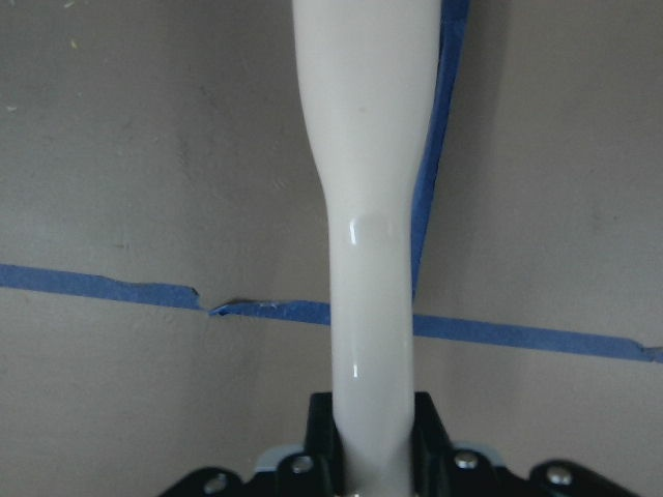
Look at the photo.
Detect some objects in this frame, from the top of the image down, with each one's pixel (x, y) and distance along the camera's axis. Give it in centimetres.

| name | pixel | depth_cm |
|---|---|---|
| blue tape strip | [421, 223] | 19.0 |
| blue tape strip | [50, 281] | 19.5 |
| blue tape strip | [309, 312] | 20.1 |

